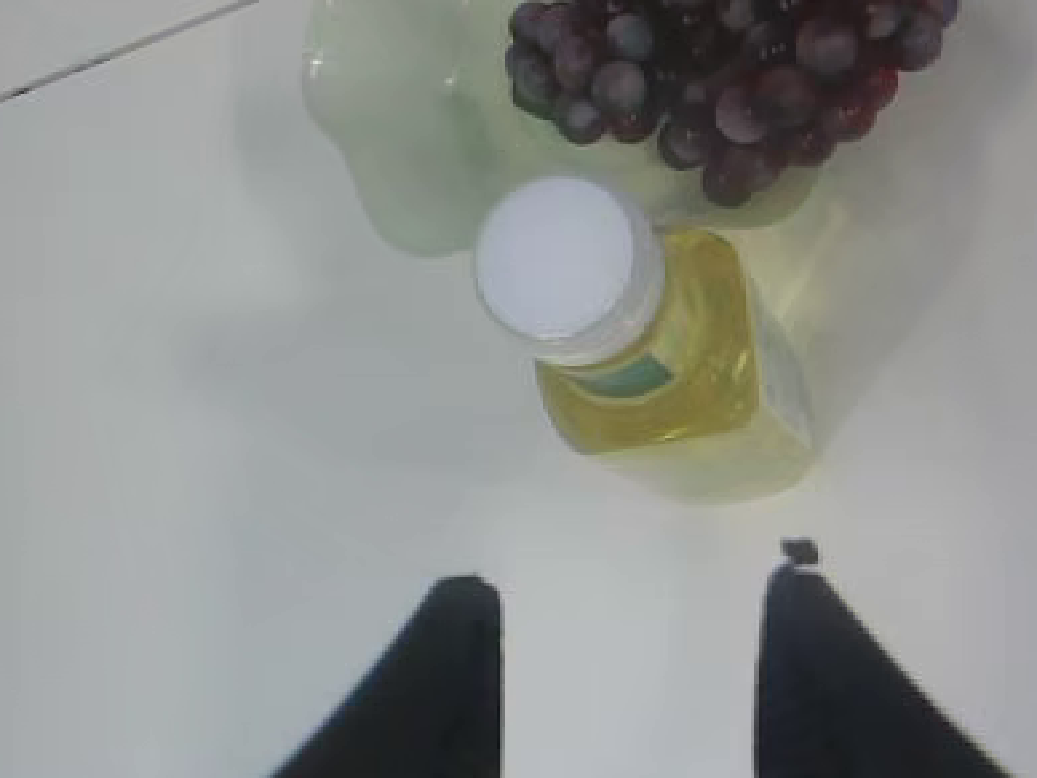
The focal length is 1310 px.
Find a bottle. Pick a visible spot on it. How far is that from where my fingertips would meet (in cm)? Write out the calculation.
Where the fingertips would meet: at (633, 710), depth ≈ 12.0 cm
Bottle: at (669, 378), depth ≈ 33.0 cm
Ahead = object depth - fingertip depth = 33.0 - 12.0 = 21.0 cm
Right of the fingertips ≈ 1.4 cm
Down from the fingertips ≈ -2.1 cm
Distance = √(ahead² + right² + down²) = √(21.0² + 1.4² + (-2.1)²) = 21.2 cm
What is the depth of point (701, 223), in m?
0.456
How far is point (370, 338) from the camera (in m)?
0.527
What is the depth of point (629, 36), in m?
0.452
